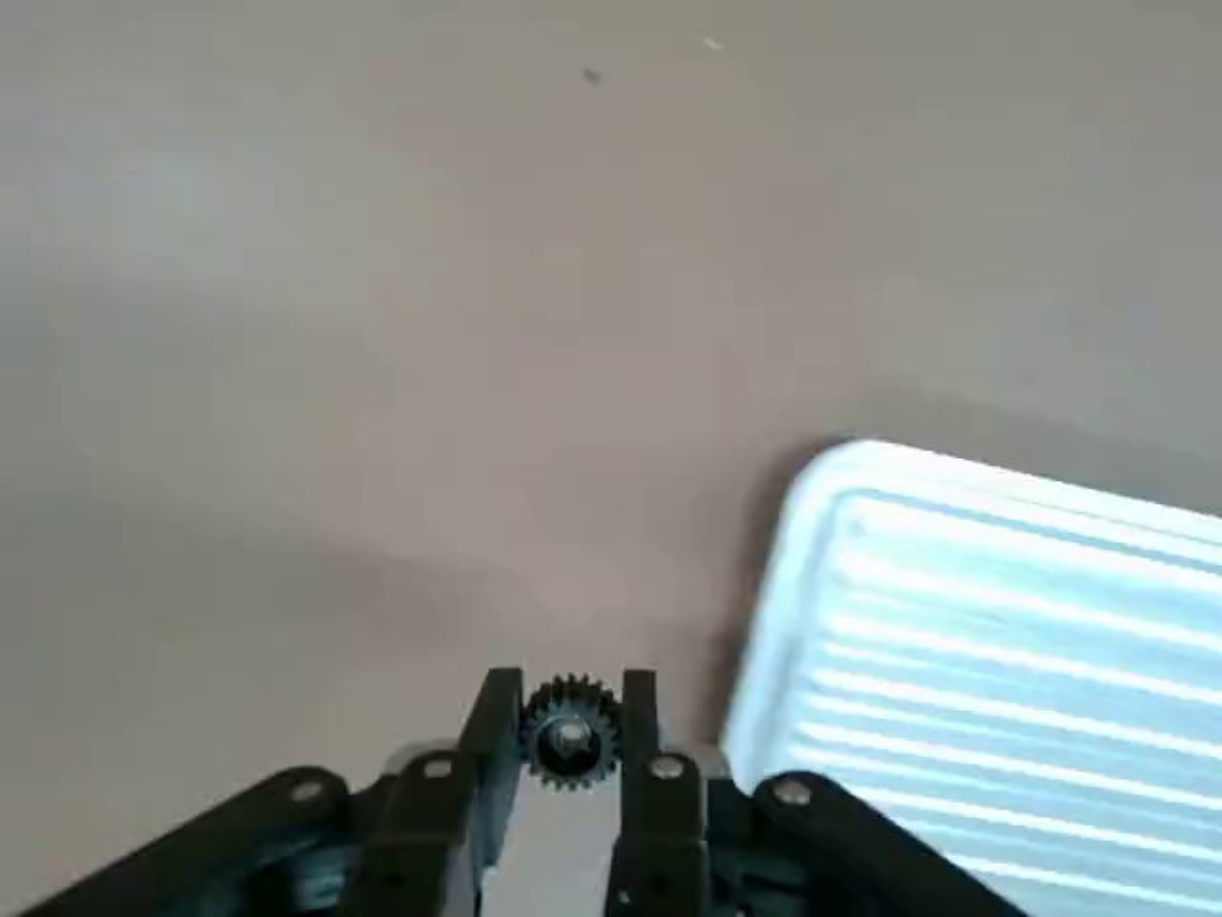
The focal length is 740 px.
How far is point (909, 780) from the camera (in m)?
0.27
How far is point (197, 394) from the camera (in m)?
0.23
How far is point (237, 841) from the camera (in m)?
0.09
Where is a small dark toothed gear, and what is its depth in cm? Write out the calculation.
Position in the image: (569, 717)
Endpoints: (569, 675), (569, 789)
Apparent span = 789 - 675 = 114 px
Actual span ≈ 2.3 cm
Depth = focal length · actual span / apparent span = 740 · 2.3 / 114 = 14.9 cm
